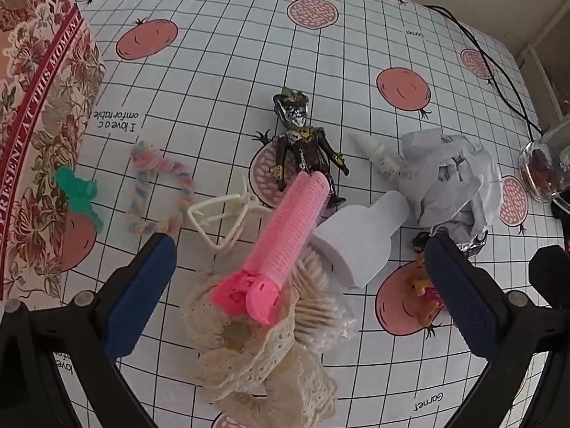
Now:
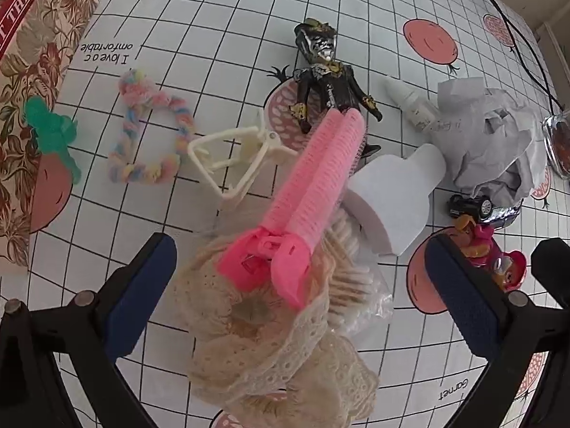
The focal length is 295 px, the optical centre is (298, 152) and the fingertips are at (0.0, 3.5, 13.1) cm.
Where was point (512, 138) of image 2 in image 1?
[465, 183]
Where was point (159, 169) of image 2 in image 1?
[167, 225]
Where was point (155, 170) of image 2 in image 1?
[164, 226]
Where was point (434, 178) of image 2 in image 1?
[397, 220]
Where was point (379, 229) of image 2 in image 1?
[344, 267]
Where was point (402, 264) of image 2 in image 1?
[370, 294]
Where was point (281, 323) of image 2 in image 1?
[259, 339]
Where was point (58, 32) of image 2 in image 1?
[74, 105]
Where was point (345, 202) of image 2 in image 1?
[316, 246]
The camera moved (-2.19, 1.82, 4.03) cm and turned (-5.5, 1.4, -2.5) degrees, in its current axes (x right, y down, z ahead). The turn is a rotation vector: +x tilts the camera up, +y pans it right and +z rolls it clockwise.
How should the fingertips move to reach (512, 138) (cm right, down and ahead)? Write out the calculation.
In image 1: (465, 183)
Lens distortion: too large to triangulate
Depth ≈ 15.1 cm
Right of the camera ≈ 13.6 cm
Down from the camera ≈ -0.9 cm
Offset = (right, down, depth) - fingertips = (13.6, -0.9, 15.1) - (0.0, 3.5, 13.1) = (13.6, -4.4, 2.0) cm
Would closing now pinch that exact spot? no
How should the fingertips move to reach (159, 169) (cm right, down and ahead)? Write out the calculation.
In image 1: (167, 225)
Lens distortion: too large to triangulate
Depth ≈ 13.7 cm
Right of the camera ≈ -7.0 cm
Down from the camera ≈ 0.9 cm
Offset = (right, down, depth) - fingertips = (-7.0, 0.9, 13.7) - (0.0, 3.5, 13.1) = (-7.0, -2.6, 0.6) cm
Would closing now pinch that exact spot? no
